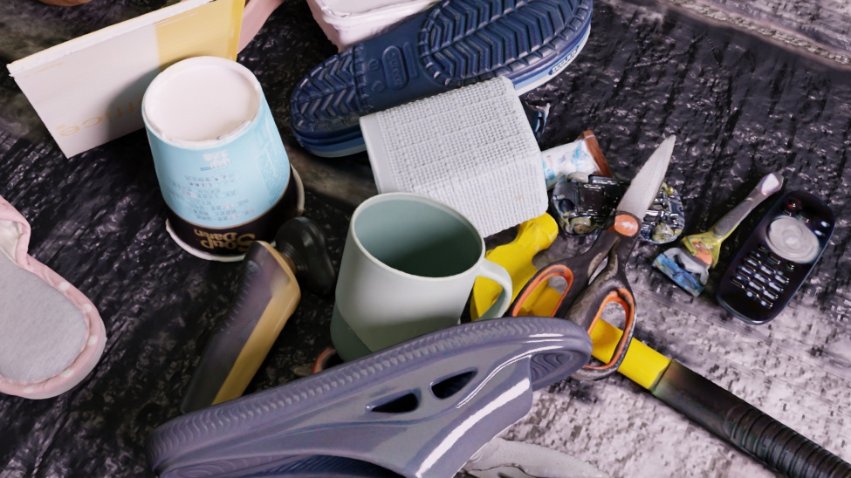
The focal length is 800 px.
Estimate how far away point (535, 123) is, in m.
0.639
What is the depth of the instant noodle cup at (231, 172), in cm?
57.2
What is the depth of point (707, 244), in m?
0.610
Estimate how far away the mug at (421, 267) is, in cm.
52.4
